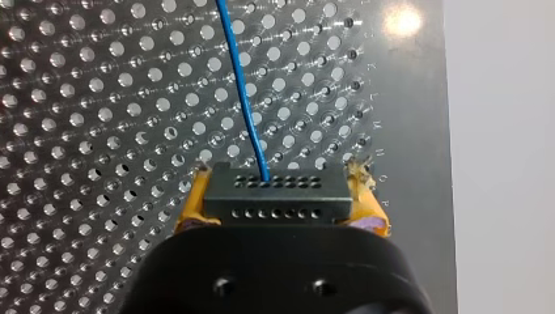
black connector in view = True.
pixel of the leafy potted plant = Leafy potted plant not found.
